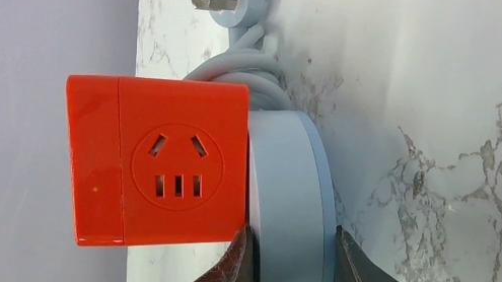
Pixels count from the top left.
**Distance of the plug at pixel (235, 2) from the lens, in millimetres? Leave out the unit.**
224

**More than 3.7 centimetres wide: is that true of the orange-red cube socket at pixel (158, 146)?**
Yes

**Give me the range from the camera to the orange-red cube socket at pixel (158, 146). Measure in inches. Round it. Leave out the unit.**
5

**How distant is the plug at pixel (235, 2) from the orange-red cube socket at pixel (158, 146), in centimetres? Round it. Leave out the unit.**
13

